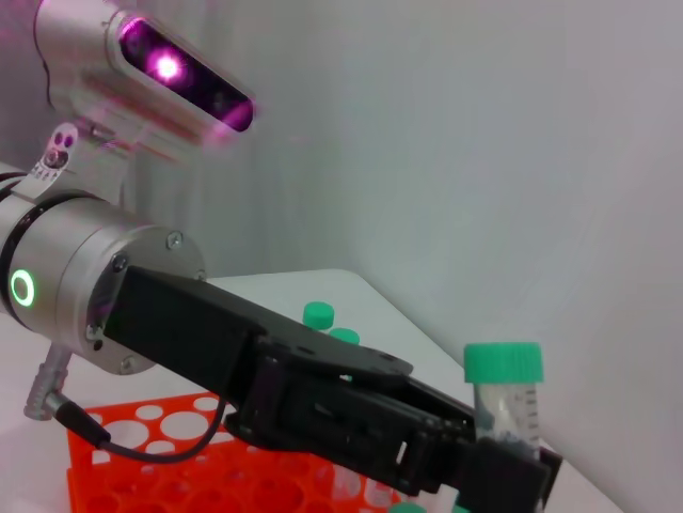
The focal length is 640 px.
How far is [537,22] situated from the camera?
54.4 cm

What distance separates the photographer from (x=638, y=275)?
47.9 cm

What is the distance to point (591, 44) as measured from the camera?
0.50 metres

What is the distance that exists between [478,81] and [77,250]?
0.46 meters

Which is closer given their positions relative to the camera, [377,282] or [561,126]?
[561,126]

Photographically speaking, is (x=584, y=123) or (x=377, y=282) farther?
(x=377, y=282)

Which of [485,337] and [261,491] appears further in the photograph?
[485,337]

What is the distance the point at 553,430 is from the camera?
566 mm

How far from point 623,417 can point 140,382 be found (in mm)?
392

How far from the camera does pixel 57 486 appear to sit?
43.4 centimetres

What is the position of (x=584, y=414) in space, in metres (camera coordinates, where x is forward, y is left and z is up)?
(0.535, -0.193, -0.128)

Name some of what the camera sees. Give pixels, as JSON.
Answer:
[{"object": "rack", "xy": [161, 470]}, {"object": "test tube", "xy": [504, 399]}]

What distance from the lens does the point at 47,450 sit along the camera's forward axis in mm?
463

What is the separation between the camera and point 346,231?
2.753ft

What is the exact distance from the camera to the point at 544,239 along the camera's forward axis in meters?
0.55

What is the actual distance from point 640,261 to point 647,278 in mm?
13

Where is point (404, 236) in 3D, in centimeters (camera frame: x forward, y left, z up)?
(73.1, -6.4, 2.4)

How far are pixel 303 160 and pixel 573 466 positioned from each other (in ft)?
1.80
